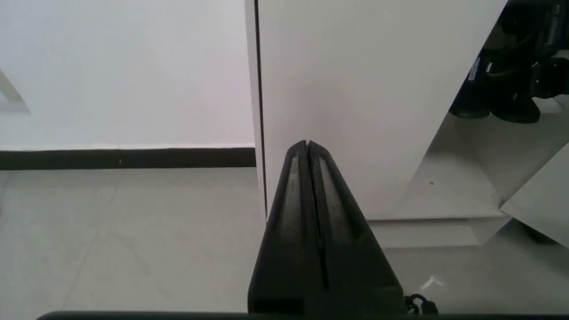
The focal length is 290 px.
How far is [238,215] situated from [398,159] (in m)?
0.341

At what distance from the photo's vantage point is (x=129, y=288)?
48.8 cm

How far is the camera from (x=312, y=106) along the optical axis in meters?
0.283

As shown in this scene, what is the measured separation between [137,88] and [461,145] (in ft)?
1.999

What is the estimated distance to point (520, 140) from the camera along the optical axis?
0.426 metres

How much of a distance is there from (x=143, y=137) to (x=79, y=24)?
221 mm

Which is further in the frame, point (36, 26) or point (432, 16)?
point (36, 26)

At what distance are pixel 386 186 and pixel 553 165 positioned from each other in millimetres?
226

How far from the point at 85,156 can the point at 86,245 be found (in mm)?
189

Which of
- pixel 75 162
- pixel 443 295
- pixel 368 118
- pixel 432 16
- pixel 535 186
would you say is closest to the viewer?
pixel 432 16

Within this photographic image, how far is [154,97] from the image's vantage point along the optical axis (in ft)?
1.711

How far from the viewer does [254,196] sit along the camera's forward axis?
0.601m

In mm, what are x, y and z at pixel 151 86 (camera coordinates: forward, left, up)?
(507, 231, 138)

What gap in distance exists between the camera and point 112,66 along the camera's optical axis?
478mm

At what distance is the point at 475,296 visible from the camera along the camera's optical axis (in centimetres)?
49.7

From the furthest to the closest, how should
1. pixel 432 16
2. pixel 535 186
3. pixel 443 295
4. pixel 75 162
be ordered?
pixel 75 162
pixel 443 295
pixel 535 186
pixel 432 16

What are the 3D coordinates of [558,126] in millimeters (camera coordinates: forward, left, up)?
(370, -366, 49)

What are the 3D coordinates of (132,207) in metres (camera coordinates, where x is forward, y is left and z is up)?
(0.581, 0.302, -0.088)

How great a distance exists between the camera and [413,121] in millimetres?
303

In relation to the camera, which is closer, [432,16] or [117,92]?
[432,16]

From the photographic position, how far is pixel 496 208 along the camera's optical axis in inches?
18.12

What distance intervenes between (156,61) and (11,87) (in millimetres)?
267

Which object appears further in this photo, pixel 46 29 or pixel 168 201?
pixel 168 201
